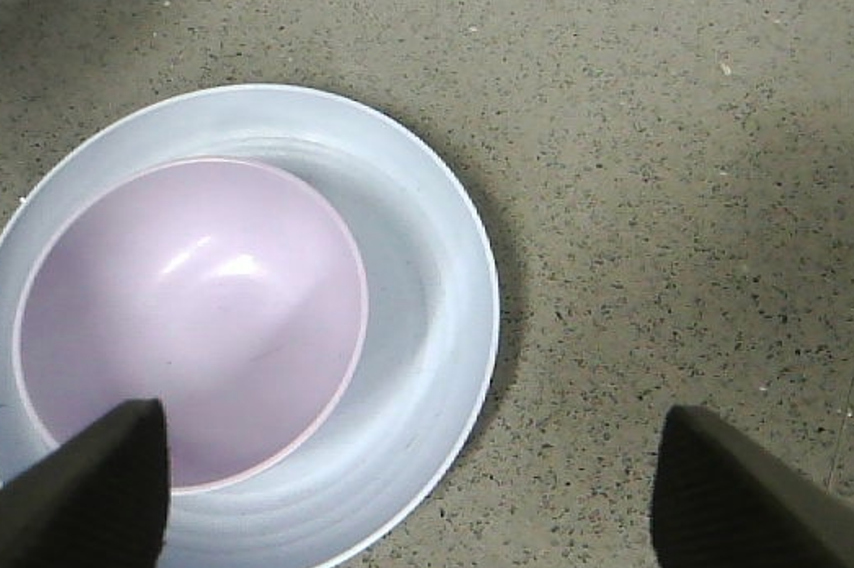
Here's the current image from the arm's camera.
Query: What move do the gripper fingers need, in their own frame, to reach the plate in centimetres? Answer in a sentence.
Result: To touch the plate, the robot must shift its gripper 6.0 centimetres to the left, 13.8 centimetres down and 15.0 centimetres forward.
Query: Left or right: where is the bowl at pixel x=203, y=286 relative to the jaws? Answer in a sentence.
Result: In this image, the bowl at pixel x=203, y=286 sits on the gripper's left.
Query: Please estimate how far the bowl at pixel x=203, y=286 lies ahead of the gripper tips along its pointing axis. Measure in centimetres. Answer in a sentence.
Result: Looking down the gripper's axis, the fingertips are behind the bowl at pixel x=203, y=286 by 23.1 centimetres.
